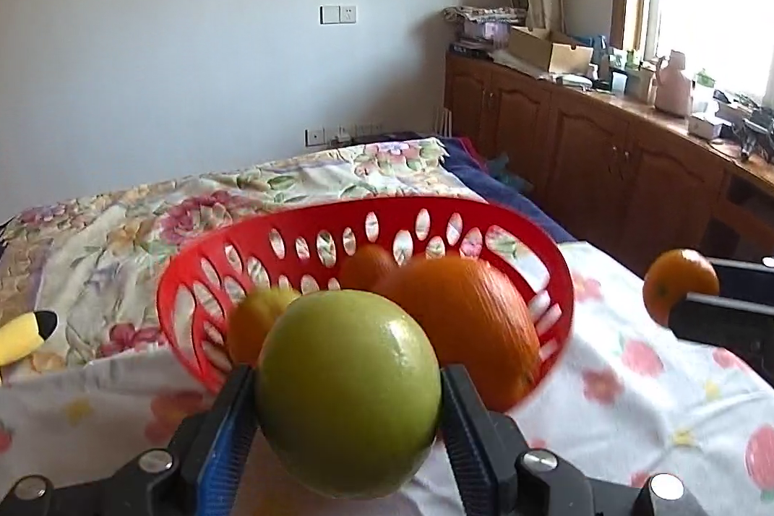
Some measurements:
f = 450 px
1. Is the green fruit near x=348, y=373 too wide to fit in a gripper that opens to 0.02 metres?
yes
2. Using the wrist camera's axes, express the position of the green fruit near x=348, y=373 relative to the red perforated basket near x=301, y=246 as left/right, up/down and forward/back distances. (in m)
right by 0.04; down by 0.04; back by 0.26
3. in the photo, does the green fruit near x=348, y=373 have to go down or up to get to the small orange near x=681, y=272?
up
